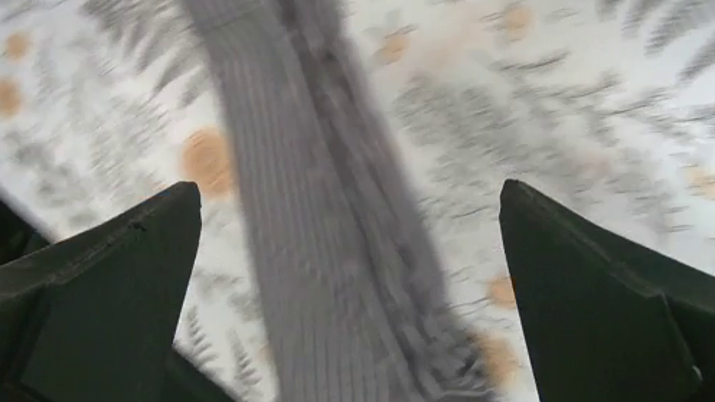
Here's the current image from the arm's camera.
1. Need the left-right offset of the striped cloth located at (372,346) wrt the fingertips. I need it in centimetres. Reply in plain English.
Roughly 1.1 cm right for the striped cloth.
2. Determine the axial distance between the fingertips and the striped cloth. I need it in centimetres. Reply in plain English.
It's 2.2 cm.
